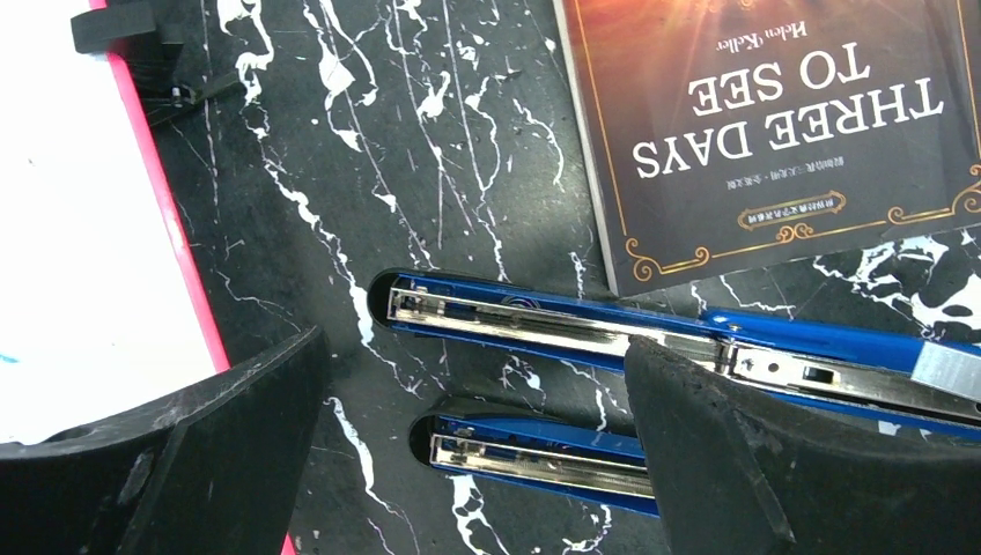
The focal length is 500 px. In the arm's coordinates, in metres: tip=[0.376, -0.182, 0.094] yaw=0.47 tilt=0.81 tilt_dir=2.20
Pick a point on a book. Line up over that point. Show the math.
Book: at (777, 112)
Where the gripper would land: (496, 316)
Offset right in the image ≈ 0.106 m
Offset up in the image ≈ 0.078 m
Image right, in the arm's axes = (cos(yaw), sin(yaw)) = (cos(0.47), sin(0.47)) = (0.892, 0.453)
Image up, in the arm's axes = (-sin(yaw), cos(yaw)) = (-0.453, 0.892)
Move = offset right × image right + offset up × image up = 0.106 × (0.892, 0.453) + 0.078 × (-0.453, 0.892) = (0.059, 0.118) m
Goal = tip + move = (0.376, -0.182) + (0.059, 0.118) = (0.435, -0.064) m
Distance to move = √(0.059² + 0.118²) = 0.132 m
Lined up already (within 0.02 m)? 0.132 ≥ 0.02, so no
